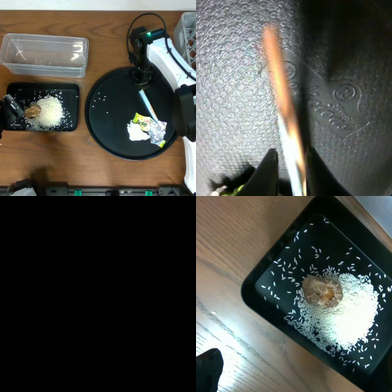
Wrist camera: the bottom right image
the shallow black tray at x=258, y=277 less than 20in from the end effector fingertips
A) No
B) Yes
B

